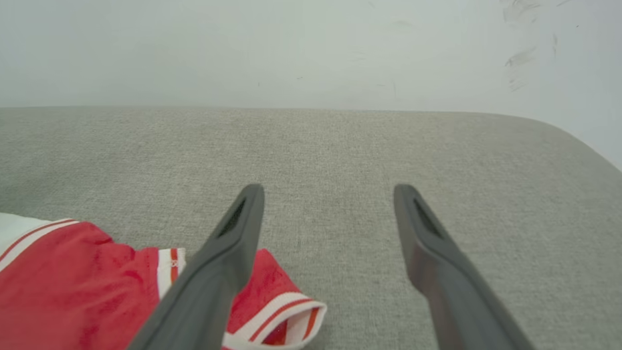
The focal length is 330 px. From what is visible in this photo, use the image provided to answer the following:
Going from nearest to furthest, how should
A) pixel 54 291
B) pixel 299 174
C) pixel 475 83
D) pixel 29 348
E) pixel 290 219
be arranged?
pixel 29 348, pixel 54 291, pixel 290 219, pixel 299 174, pixel 475 83

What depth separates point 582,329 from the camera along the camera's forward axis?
17.0 cm

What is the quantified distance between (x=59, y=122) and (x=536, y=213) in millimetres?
477

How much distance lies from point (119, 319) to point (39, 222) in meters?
0.112

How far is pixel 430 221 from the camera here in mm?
90

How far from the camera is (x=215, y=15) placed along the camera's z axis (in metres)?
0.511

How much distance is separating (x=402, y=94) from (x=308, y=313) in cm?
49.5

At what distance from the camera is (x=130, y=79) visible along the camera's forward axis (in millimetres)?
572

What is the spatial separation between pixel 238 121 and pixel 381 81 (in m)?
0.294

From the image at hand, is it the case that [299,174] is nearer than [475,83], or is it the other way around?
[299,174]

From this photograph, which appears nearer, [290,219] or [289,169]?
[290,219]

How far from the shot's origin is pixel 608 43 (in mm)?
506

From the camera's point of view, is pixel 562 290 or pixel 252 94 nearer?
pixel 562 290

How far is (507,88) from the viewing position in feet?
1.825

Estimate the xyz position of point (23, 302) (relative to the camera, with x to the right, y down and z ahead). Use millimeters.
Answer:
(-146, 65, 165)

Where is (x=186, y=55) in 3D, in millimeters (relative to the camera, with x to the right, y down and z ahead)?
(-205, -197, 547)

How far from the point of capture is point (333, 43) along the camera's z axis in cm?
52.8

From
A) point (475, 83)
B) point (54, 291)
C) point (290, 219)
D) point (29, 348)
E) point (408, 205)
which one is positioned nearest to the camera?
point (408, 205)

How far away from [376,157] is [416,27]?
31.8 cm

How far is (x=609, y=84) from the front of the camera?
21.38 inches

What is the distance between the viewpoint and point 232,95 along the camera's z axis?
581 mm

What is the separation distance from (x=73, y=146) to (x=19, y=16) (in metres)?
0.392

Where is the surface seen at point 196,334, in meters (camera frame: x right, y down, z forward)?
(-0.023, 0.032, 0.066)
